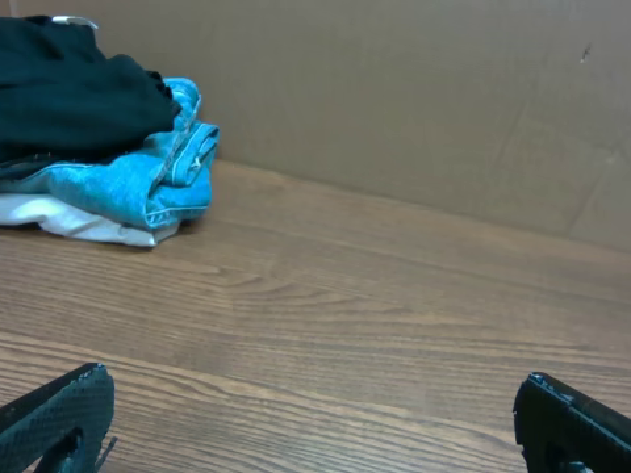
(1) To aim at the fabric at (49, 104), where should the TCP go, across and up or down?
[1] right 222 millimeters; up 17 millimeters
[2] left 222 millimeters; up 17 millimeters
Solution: 2
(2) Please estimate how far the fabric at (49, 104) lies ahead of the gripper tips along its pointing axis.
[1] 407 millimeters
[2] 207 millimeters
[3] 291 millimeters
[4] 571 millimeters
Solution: 3
